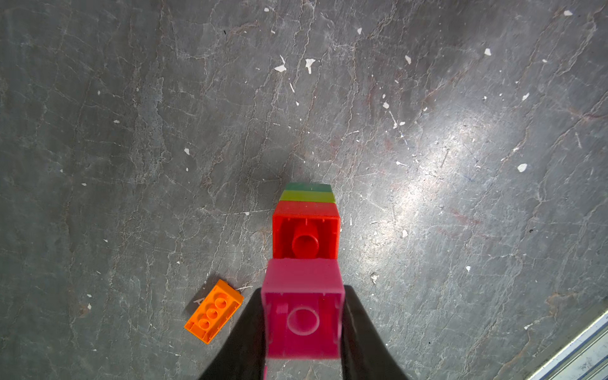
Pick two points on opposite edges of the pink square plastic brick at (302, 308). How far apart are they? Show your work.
Real size ≈ 2.8 cm
Edge pixels: (264, 308), (342, 308)
Apparent size = 342 − 264 = 78 px
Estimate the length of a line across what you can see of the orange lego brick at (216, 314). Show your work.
Real size ≈ 3.3 cm
Edge pixels: (201, 302), (226, 322)
Apparent size = √((226 − 201)² + (322 − 302)²) = 32 px
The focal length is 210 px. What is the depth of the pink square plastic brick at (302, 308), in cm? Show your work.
Distance from the camera = focal length × real size / apparent size = 210 × 2.8 / 78 = 7.5 cm
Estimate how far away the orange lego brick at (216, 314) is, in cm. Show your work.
Distance from the camera = focal length × real size / apparent size = 210 × 3.3 / 32 = 21.7 cm
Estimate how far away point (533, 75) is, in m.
0.169
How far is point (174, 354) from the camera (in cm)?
25.0
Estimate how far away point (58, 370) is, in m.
0.267
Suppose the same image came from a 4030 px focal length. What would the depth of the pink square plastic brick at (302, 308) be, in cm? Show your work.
Distance from the camera = focal length × real size / apparent size = 4030 × 2.8 / 78 = 144.7 cm
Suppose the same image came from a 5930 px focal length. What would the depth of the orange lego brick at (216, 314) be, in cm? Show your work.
Distance from the camera = focal length × real size / apparent size = 5930 × 3.3 / 32 = 611.5 cm
